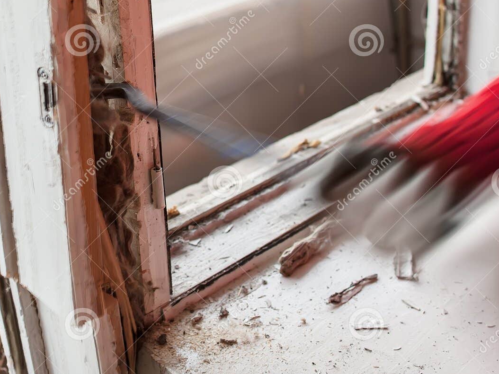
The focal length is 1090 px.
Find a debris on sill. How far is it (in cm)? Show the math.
Location: (305, 248)
Edge pixels: (280, 271), (332, 225)
Apparent size = √((332 - 280)² + (271 - 225)²) = 69 px
Physical size ≈ 8.0 cm
Depth = focal length × physical size / apparent size = 1090 × 8.0 / 69 = 126.4 cm
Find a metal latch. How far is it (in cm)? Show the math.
Location: (46, 97)
Edge pixels: (43, 67), (49, 127)
Apparent size = √((49 - 43)² + (127 - 67)²) = 60 px
Physical size ≈ 5.7 cm
Depth = focal length × physical size / apparent size = 1090 × 5.7 / 60 = 103.5 cm
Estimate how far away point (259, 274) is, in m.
1.244
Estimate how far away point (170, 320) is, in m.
1.184
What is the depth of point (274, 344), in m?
1.155
